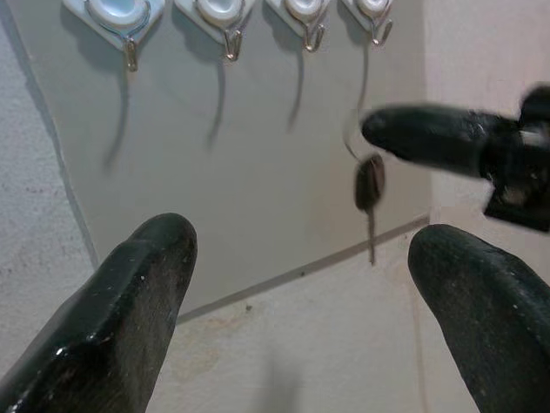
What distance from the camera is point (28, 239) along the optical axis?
201 mm

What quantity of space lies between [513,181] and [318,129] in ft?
0.495

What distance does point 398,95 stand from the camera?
0.301 m

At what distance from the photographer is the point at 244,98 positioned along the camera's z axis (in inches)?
9.48

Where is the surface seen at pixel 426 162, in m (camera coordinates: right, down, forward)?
(0.076, -0.022, 0.176)

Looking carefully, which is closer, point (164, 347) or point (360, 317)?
point (164, 347)

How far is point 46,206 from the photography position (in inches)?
7.97

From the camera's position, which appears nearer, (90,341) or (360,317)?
(90,341)

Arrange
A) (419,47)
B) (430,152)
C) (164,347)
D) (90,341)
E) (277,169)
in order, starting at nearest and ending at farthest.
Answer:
(90,341), (164,347), (430,152), (277,169), (419,47)

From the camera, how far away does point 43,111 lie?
19.3cm

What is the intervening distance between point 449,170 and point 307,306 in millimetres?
173

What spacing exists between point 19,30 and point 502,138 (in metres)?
0.239

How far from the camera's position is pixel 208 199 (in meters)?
0.241

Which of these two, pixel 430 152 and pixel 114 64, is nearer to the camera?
pixel 430 152

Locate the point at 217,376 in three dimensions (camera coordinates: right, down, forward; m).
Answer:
(-0.044, 0.131, 0.270)

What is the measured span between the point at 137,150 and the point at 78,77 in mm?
50

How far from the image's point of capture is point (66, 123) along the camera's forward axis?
19.8cm

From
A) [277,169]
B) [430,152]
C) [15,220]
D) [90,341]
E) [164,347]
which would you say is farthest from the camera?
[277,169]

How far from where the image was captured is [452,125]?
16.2 cm

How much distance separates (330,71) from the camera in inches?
10.51

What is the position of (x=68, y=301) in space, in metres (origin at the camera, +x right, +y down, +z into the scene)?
(-0.037, 0.017, 0.063)

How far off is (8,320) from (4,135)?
0.105 metres

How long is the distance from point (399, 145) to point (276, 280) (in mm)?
147
